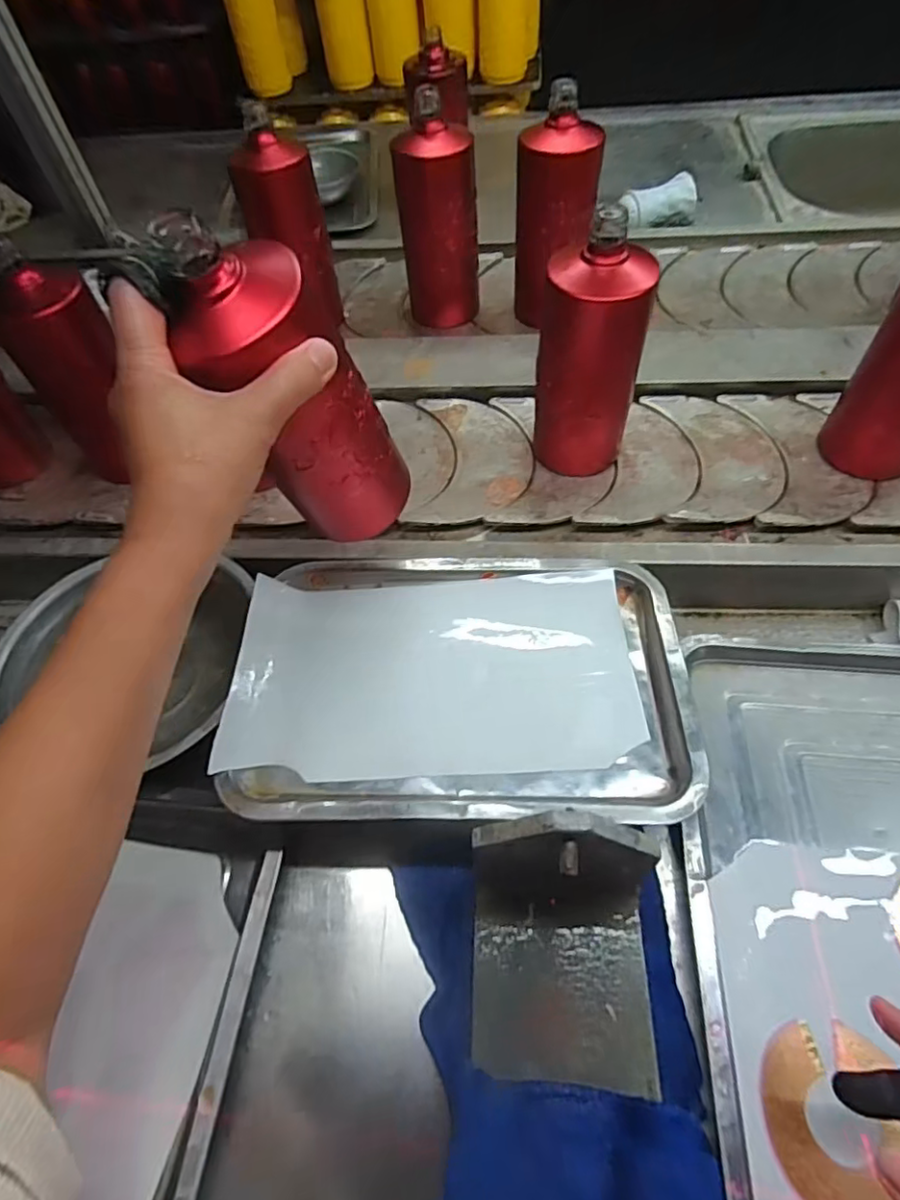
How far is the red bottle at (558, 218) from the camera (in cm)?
63.2
